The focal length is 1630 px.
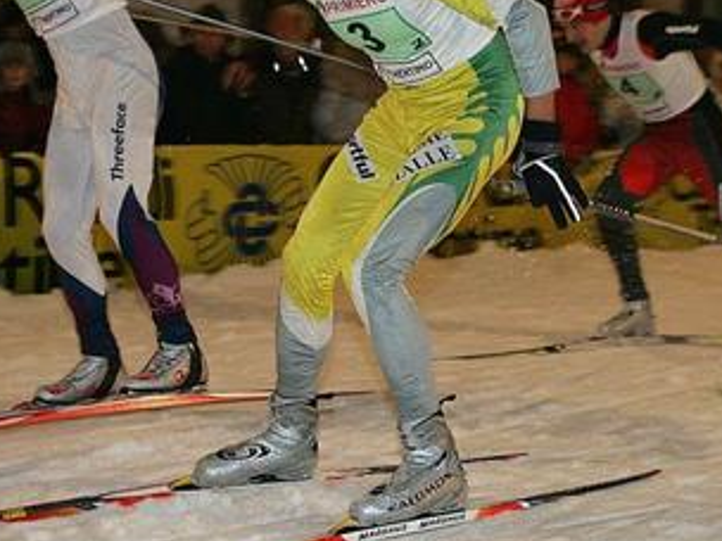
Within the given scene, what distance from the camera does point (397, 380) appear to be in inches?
183

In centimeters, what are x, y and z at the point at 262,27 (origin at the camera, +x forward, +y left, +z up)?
(1290, 78, 193)

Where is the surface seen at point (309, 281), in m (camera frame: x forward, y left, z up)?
(4.78, 0.15, -0.03)

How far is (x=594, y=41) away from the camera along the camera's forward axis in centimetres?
772

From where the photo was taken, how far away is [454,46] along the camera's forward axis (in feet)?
15.3

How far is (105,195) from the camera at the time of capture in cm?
612

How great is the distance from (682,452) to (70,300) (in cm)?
238

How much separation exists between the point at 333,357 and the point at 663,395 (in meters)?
1.66

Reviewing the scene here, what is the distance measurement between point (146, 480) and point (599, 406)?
2121mm

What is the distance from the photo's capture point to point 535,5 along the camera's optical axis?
4.60m

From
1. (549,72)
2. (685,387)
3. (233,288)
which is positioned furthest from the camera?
(233,288)

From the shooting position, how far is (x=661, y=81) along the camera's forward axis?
7.83 metres

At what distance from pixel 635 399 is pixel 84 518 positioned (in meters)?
2.79

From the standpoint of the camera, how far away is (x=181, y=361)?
6.30 meters

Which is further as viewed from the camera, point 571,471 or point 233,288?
point 233,288

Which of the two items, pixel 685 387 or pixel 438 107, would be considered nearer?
pixel 438 107

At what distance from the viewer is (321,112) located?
38.5 feet

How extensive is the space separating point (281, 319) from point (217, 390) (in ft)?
6.19

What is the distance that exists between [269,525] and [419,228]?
935 mm

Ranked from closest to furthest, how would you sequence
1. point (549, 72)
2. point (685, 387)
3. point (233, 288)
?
point (549, 72) → point (685, 387) → point (233, 288)

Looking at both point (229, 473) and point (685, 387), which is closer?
point (229, 473)

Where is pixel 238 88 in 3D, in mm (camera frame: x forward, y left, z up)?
(10884, 817, 1214)

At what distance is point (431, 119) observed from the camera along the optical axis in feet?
15.6
